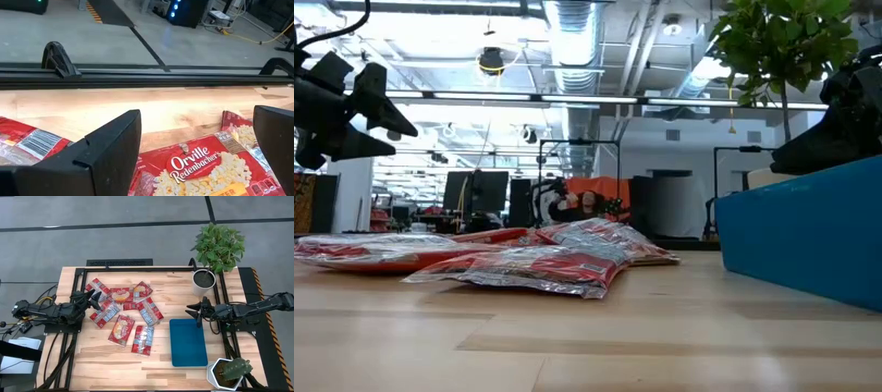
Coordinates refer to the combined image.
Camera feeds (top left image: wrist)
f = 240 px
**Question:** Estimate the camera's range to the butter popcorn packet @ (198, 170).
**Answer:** 26.1 centimeters.

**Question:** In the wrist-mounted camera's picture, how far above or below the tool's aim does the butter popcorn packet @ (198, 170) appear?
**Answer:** 13.1 centimeters down.

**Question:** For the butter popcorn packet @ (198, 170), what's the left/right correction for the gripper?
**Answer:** 1.6 centimeters to the right.

